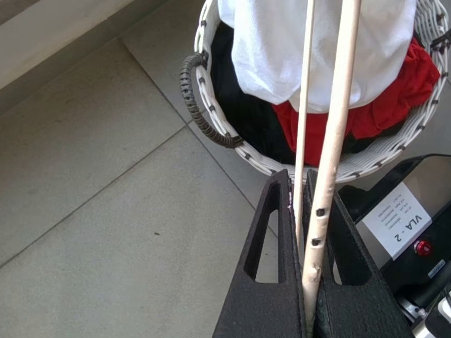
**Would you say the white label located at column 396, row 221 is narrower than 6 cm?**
no

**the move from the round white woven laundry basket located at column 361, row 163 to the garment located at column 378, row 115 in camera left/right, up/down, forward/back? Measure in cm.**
right by 1.6 cm, up by 6.8 cm, back by 2.9 cm

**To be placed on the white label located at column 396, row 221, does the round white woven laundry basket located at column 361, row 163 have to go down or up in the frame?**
down

